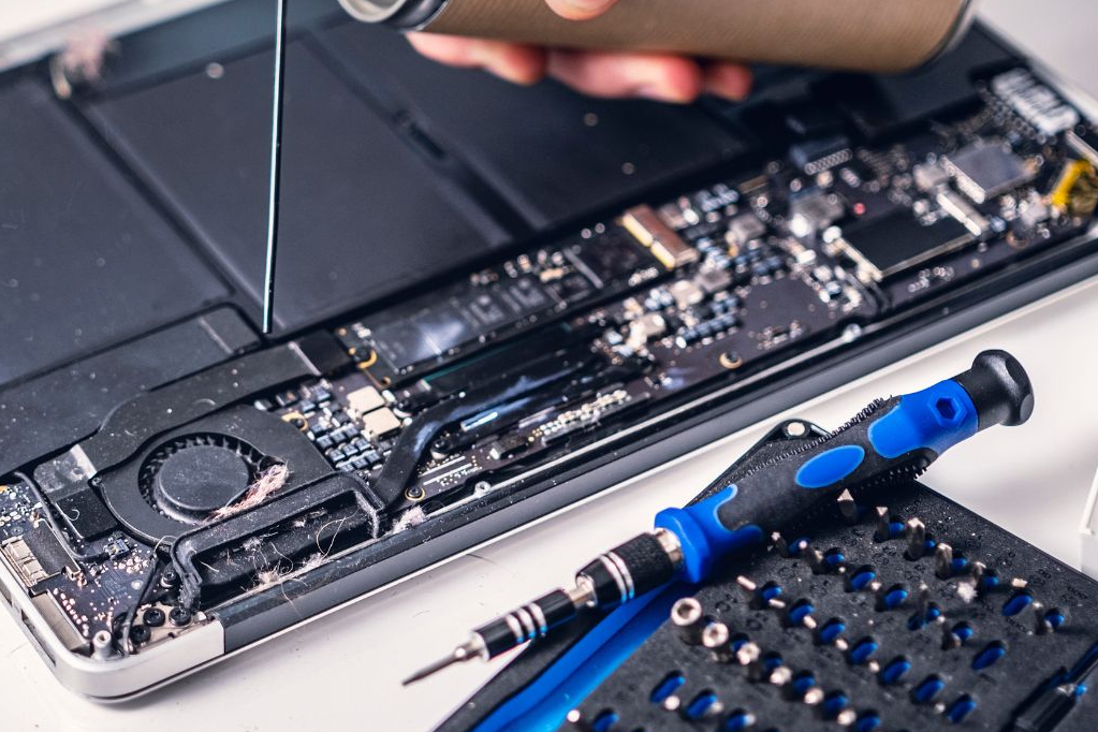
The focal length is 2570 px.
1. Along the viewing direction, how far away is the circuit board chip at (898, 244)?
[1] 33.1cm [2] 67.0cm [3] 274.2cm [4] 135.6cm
2
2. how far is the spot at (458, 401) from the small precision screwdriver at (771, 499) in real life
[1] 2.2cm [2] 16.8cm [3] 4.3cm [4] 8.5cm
4
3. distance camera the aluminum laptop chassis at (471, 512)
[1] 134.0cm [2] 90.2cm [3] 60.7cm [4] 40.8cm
3
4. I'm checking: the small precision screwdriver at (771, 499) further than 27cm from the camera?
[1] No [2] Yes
2
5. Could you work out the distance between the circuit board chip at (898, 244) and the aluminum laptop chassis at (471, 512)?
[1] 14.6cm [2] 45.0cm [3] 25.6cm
1
